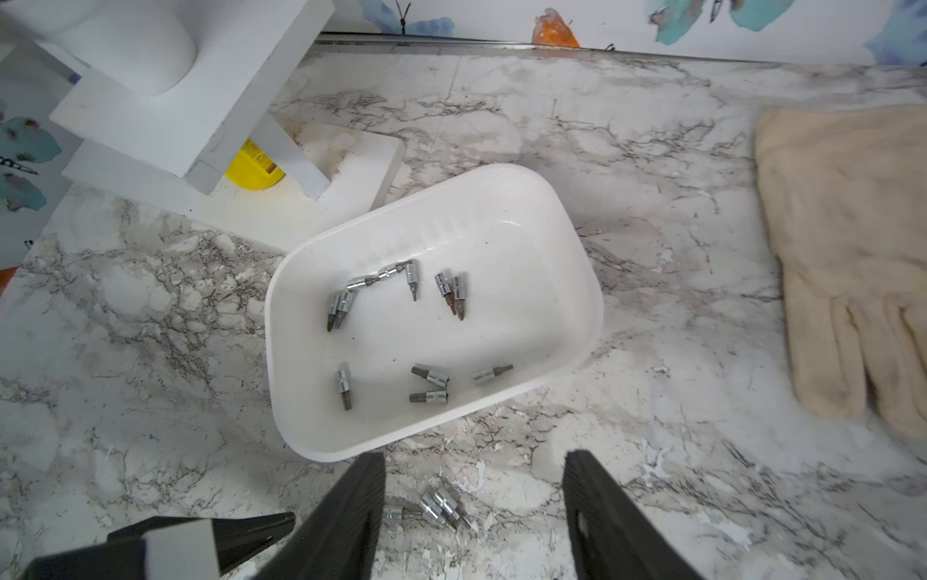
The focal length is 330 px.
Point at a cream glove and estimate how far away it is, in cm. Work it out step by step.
Location: (843, 252)
Endpoints: (840, 111), (840, 418)
Apparent span = 418 - 111 = 307 px
Physical span ≈ 24.3 cm
Depth = focal length × physical span / apparent span = 330 × 24.3 / 307 = 26.1 cm
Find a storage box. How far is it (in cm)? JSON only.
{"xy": [522, 236], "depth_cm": 30.7}
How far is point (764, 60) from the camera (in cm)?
33.8
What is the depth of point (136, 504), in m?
0.294
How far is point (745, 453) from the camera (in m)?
0.230
